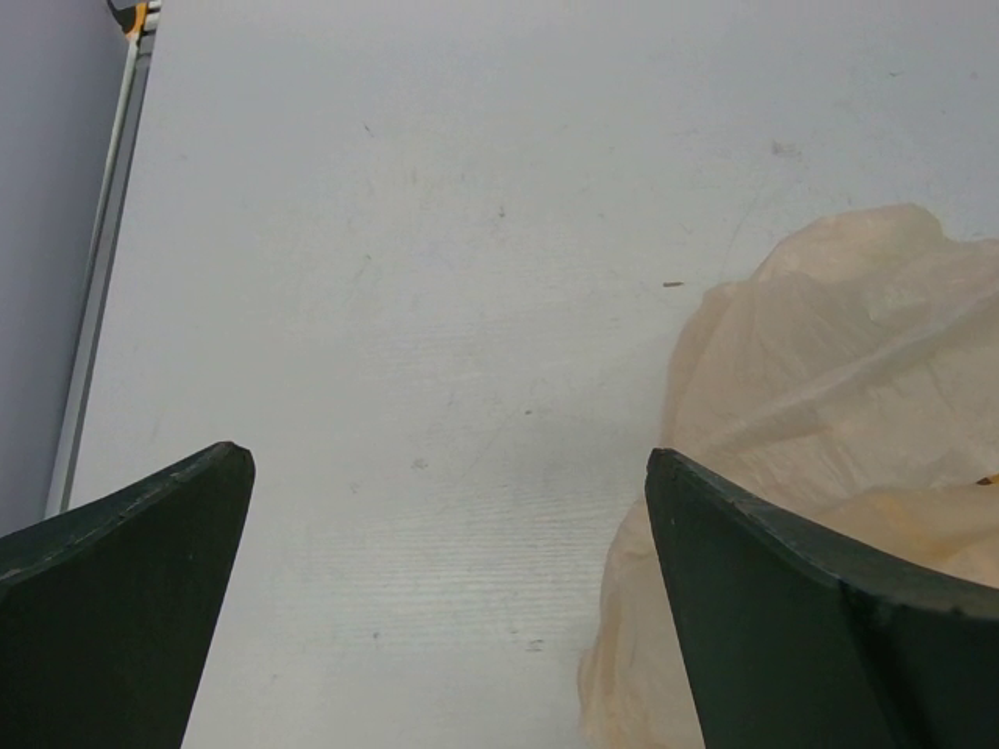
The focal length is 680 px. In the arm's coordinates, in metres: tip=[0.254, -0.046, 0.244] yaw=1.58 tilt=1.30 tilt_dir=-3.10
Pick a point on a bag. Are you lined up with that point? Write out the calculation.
Bag: pixel (903, 392)
Where the gripper would land if it went straight down: (516, 590)
Gap right in the image: about 0.124 m
Gap up in the image: about 0.032 m
Image right, in the arm's axes = (cos(yaw), sin(yaw)) = (cos(1.58), sin(1.58)) = (-0.009, 1.000)
Image up, in the arm's axes = (-sin(yaw), cos(yaw)) = (-1.000, -0.009)
Move = gap right * image right + gap up * image up = 0.124 * (-0.009, 1.000) + 0.032 * (-1.000, -0.009) = (-0.033, 0.124) m
Goal = tip + move = (0.254, -0.046) + (-0.033, 0.124) = (0.221, 0.078) m
Distance to move = sqrt((-0.033)^2 + 0.124^2) = 0.128 m
Lined up (within 0.02 m)? 0.128 >= 0.02, so no
